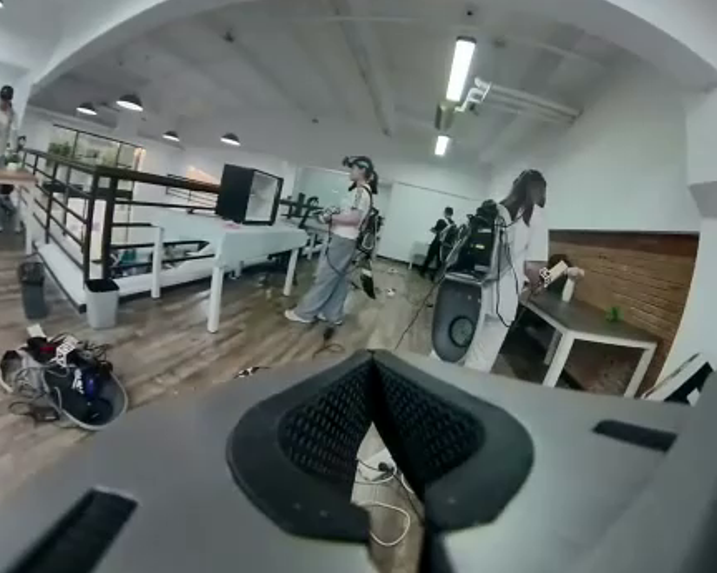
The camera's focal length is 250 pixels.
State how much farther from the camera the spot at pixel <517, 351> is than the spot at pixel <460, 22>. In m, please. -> The spot at pixel <517, 351> is 1.0 m farther back.
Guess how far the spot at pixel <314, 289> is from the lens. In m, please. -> Roughly 2.3 m.
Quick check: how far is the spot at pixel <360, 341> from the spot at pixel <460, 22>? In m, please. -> Approximately 3.1 m.
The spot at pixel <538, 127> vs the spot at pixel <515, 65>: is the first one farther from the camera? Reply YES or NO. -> YES
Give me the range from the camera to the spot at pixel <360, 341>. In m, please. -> That's 2.2 m.
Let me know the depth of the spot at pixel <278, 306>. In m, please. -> It's 2.5 m away.
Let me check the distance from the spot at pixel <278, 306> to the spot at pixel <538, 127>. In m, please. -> It comes to 4.4 m.
